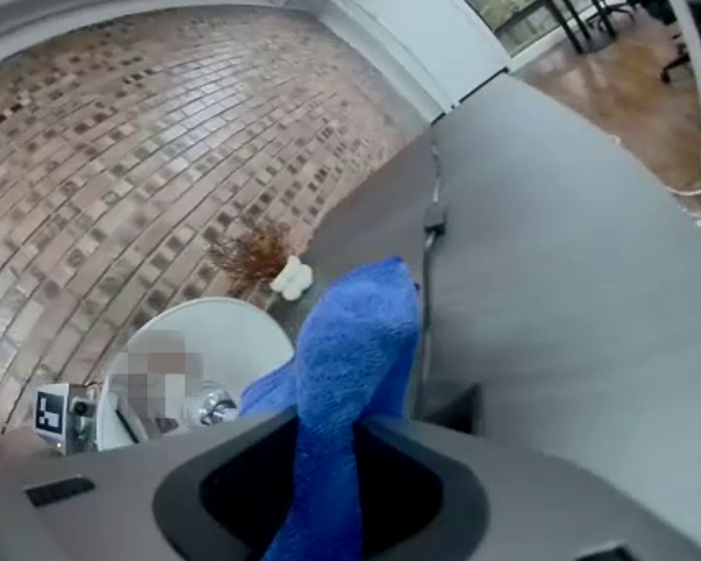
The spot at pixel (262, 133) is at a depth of 97.9 cm.
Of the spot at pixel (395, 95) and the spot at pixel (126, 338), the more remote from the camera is the spot at pixel (395, 95).
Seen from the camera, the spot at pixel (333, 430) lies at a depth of 9.2 cm.
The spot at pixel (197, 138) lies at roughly 75.0 cm from the camera.
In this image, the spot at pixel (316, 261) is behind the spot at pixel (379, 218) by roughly 15.4 cm.
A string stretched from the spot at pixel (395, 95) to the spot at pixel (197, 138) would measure 279.5 cm.
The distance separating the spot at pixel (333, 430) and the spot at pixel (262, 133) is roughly 120.9 cm.
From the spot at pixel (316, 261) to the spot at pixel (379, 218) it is 24.0 cm.
